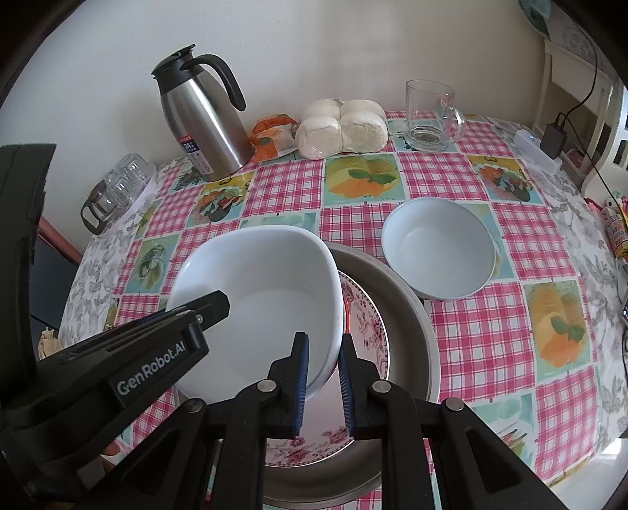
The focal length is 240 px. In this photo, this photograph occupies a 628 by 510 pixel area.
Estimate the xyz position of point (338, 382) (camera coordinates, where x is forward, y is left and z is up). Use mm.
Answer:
(182, -16, -86)

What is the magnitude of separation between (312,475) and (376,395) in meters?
0.145

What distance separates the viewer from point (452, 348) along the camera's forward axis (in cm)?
20.4

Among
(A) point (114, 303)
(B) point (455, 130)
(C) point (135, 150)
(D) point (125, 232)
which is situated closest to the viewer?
(B) point (455, 130)

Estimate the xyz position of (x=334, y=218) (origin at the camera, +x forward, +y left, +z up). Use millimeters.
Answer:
(309, -21, 76)

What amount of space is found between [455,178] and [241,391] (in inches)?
14.58

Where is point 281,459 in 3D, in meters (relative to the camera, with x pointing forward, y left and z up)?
(0.142, 0.028, -0.138)

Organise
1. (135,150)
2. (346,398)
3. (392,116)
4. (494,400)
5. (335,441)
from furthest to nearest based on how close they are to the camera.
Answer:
(135,150) > (392,116) > (494,400) > (335,441) > (346,398)

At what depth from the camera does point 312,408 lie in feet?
0.574

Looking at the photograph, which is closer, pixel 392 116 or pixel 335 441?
pixel 335 441

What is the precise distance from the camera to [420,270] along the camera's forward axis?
0.222 meters

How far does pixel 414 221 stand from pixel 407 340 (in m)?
0.128

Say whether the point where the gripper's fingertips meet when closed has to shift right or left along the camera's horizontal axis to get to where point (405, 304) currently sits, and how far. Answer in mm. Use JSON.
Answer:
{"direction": "right", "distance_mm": 66}

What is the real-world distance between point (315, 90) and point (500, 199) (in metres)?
0.442

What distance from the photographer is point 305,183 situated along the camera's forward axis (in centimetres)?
34.9

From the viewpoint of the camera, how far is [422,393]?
14.5cm

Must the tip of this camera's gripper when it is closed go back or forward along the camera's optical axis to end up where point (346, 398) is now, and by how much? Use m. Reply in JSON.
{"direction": "back", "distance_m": 0.053}

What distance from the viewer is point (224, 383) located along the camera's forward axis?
132 millimetres

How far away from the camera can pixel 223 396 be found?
121mm

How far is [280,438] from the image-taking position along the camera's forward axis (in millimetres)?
63

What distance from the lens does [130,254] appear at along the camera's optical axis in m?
0.389

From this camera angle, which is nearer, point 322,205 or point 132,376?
point 132,376

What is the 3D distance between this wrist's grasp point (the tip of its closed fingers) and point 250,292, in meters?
0.070

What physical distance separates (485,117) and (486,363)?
1.784 feet

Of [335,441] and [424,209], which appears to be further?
[424,209]

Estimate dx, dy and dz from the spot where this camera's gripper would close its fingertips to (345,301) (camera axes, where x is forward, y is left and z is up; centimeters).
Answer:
(7.8, -2.2, 1.5)

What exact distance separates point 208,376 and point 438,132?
431mm
